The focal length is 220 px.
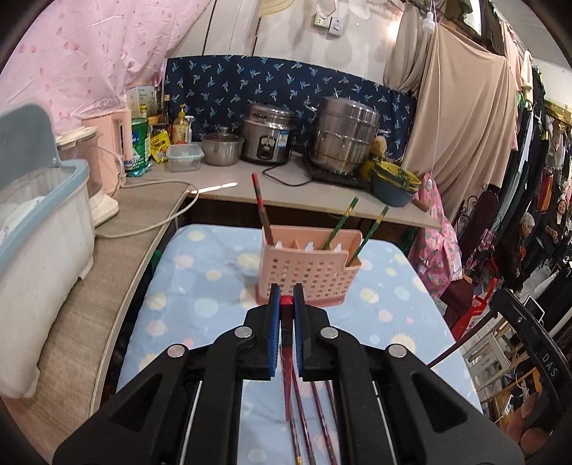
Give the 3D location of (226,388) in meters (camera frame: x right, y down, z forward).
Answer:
(-0.016, 0.043, 0.047)

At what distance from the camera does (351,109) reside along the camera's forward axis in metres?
0.74

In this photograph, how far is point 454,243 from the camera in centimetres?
98.6

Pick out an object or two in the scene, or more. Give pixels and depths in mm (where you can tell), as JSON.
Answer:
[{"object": "red chopstick", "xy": [287, 343]}, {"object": "rice cooker", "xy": [267, 138], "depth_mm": 865}, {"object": "blue basin", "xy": [392, 189], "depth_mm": 835}, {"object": "blue dotted board", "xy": [200, 286], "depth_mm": 410}, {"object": "pink perforated utensil holder", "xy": [306, 271], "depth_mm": 362}, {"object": "counter", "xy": [280, 197], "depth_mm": 719}]

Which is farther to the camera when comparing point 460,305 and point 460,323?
point 460,323

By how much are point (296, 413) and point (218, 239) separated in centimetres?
43.3

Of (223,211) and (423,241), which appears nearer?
(223,211)

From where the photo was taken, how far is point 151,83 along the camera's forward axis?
793 mm

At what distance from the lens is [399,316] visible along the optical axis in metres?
0.43

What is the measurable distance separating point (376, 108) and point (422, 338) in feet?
3.93

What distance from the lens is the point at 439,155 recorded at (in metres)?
1.07

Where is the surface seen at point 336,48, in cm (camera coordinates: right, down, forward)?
(29.0, -107.3, 92.6)

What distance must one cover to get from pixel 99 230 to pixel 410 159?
1446 mm

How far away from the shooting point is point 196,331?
32.8 centimetres

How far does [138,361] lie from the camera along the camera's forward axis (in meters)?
0.25

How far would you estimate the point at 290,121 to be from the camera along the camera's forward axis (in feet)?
2.90

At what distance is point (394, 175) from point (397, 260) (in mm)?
390

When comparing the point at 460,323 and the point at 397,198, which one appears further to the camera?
the point at 460,323
